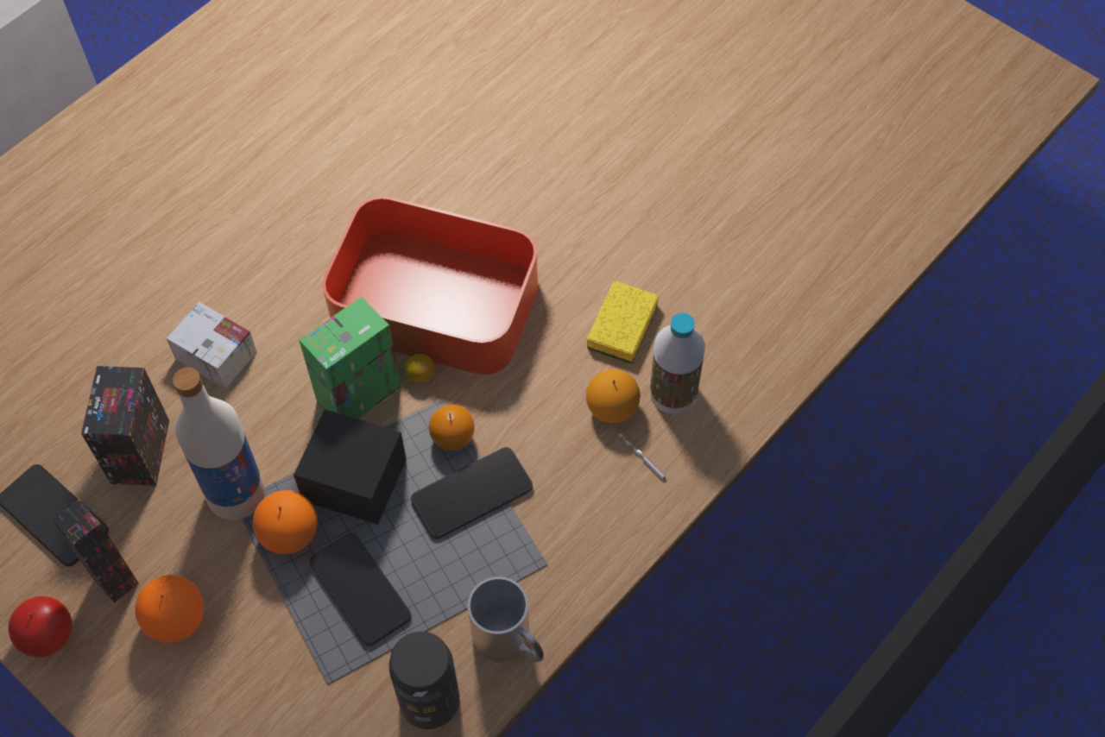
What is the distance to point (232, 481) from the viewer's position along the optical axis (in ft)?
6.080

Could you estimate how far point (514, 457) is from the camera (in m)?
1.975

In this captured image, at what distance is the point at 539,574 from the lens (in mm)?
1904

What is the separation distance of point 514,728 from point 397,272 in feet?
2.881

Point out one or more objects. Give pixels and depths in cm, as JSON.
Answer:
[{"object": "box", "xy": [211, 344], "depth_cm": 201.1}, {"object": "ball", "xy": [419, 368], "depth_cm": 201.3}]

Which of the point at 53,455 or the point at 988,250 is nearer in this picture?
the point at 53,455

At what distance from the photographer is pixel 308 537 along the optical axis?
1.882 metres

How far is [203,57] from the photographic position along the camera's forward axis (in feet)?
7.672

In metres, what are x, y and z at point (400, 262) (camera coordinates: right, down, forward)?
(-0.217, -0.150, 2.140)

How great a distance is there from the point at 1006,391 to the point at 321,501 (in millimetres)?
1512

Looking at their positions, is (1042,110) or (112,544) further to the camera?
(1042,110)

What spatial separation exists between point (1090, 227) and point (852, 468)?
77.0 centimetres

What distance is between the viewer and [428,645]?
5.578 ft

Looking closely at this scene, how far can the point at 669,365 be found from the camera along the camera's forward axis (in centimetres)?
191.4

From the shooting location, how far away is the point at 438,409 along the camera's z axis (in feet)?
6.458

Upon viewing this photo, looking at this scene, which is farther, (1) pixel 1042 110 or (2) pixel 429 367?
(1) pixel 1042 110

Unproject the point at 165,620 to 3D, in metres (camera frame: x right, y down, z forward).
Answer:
(-0.464, 0.303, 1.804)

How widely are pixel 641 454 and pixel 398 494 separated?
32.3cm
